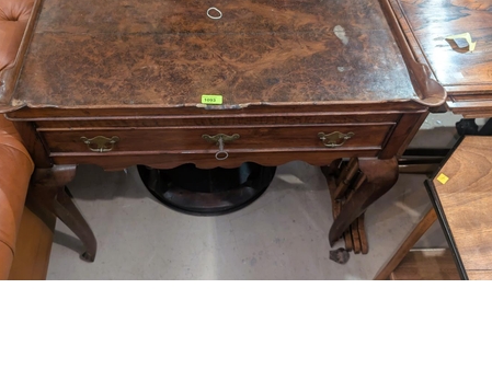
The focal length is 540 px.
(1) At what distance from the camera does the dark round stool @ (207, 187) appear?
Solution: 1.504 metres
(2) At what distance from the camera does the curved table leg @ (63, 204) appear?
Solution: 1.205 metres
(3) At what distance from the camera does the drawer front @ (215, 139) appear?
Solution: 1.026 metres
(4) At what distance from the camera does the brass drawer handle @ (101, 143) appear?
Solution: 1.022 metres
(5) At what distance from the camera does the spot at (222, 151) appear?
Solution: 1.046 metres
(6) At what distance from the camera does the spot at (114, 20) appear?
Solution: 1.058 metres
